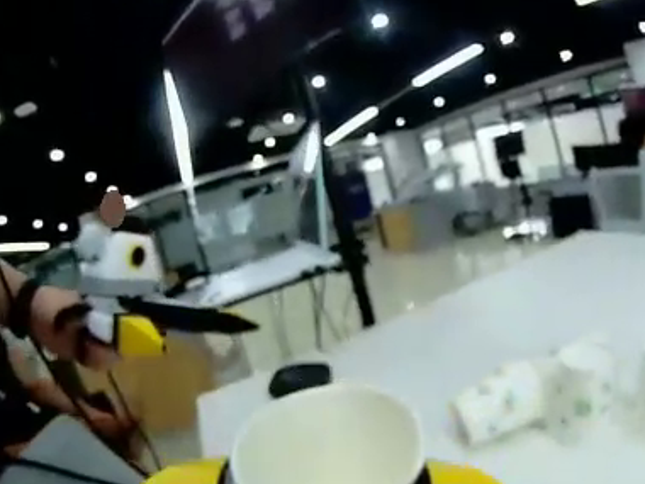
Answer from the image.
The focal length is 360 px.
(1) Tell me which of the point at (x=447, y=343) and the point at (x=353, y=248) sits nearer to the lens. Tell me briefly.
Solution: The point at (x=447, y=343), by the look of it.
(2) Quick check: how far is the point at (x=404, y=31) from the point at (x=433, y=469) in inches? Tell me briefly.
Solution: 174.0 in
(3) I need to know which of the point at (x=308, y=141) and the point at (x=167, y=425) is farther from the camera. Tell me briefly.
Solution: The point at (x=167, y=425) is the farther one.
(4) Depth of the point at (x=185, y=51) from the viewer in inches? Tell me briefly.
Solution: Estimated at 31.5 in.
(5) Which is the far one, the point at (x=404, y=31) or the point at (x=433, y=469)? Tell me briefly.
Solution: The point at (x=404, y=31), by depth.
(6) Can you measure the point at (x=447, y=343) to the point at (x=167, y=425) in inches? Tell me briefly.
Solution: I get 70.6 in.
